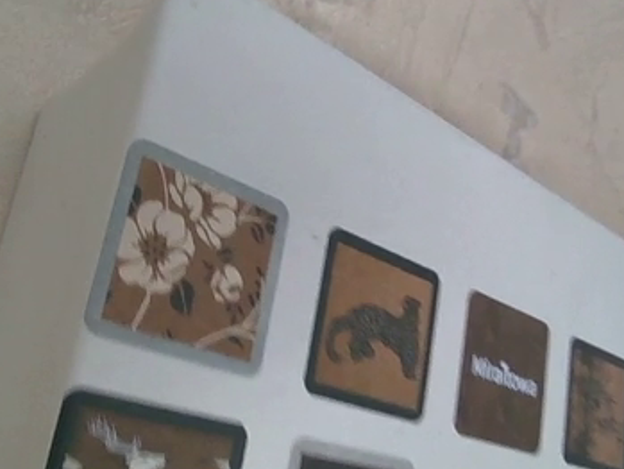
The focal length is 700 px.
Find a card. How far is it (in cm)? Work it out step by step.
Pixel: (371, 339)
Edges: (361, 404), (388, 251)
Apparent size = √((388 - 361)² + (404 - 251)²) = 155 px
Actual size ≈ 3.8 cm
Depth = focal length × actual size / apparent size = 700 × 3.8 / 155 = 17.2 cm
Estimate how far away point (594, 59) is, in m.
0.42
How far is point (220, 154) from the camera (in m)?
0.14
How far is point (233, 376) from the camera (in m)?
0.14
